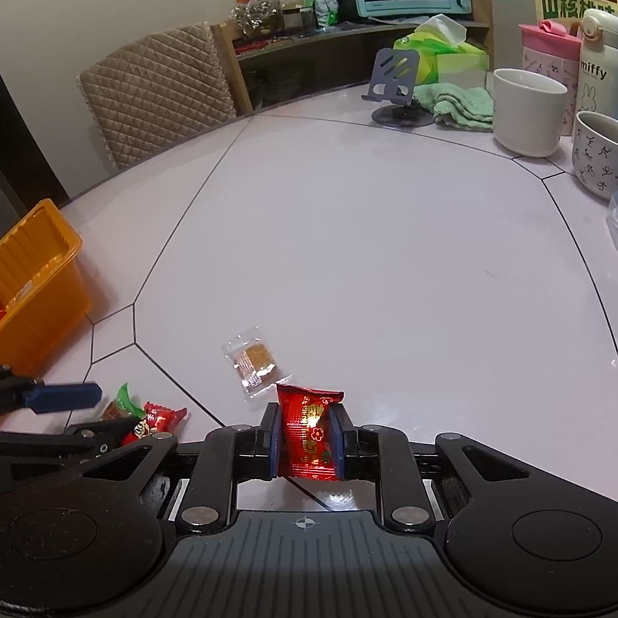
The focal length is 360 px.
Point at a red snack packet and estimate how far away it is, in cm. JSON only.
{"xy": [306, 456], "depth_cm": 13.6}
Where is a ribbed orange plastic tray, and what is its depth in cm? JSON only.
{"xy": [37, 252], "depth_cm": 35.3}
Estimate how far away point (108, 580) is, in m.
0.036
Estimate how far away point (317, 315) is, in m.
0.235
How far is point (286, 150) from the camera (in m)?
0.392
